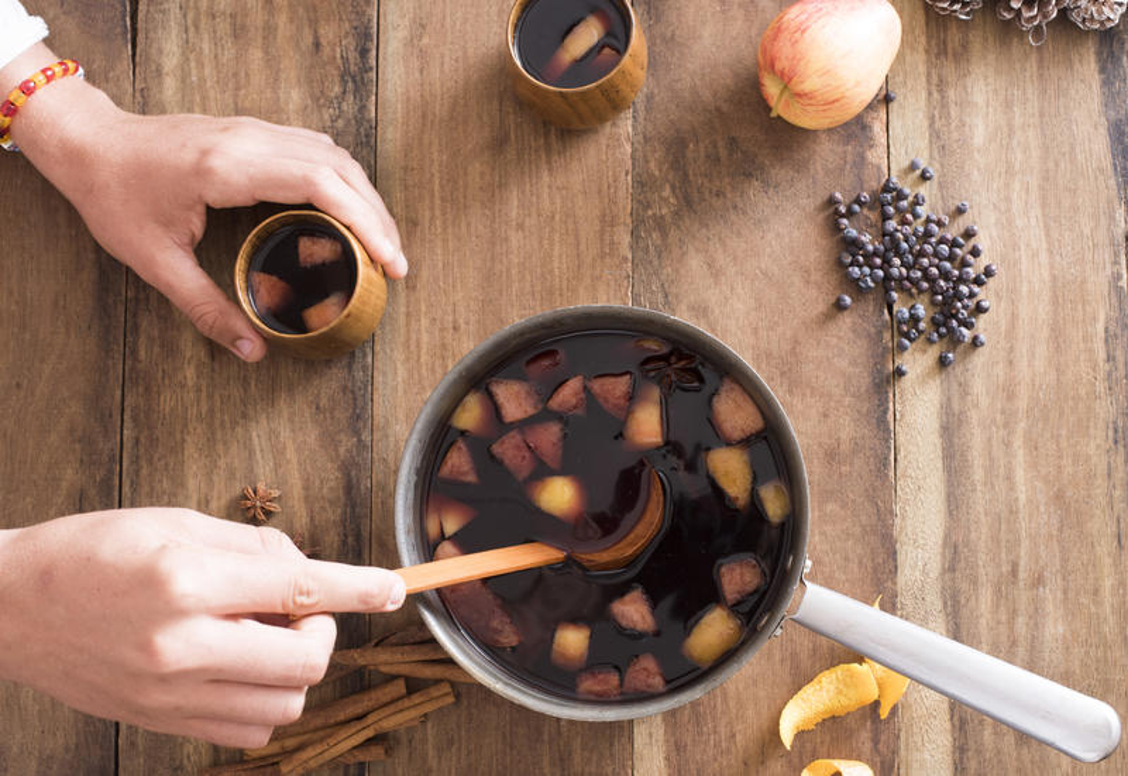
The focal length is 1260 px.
What's the camera's distance to the cinnamon stick located at (346, 708)? Roughly is fine. Spell it out. -> Twenty-six inches
In this picture, how far from the camera is the ladle? Roughly is fine. Spell it out. -> Twenty-four inches
please estimate depth for the spot at (681, 289)
Roughly is fine. Spell it out. -> Twenty-seven inches
farther from camera: the spot at (908, 383) or the saucepan? -> The spot at (908, 383)
How far is the wooden mug located at (353, 312) from me, looking through this camera? Roughly is fine. Spell it out. -> Twenty-five inches
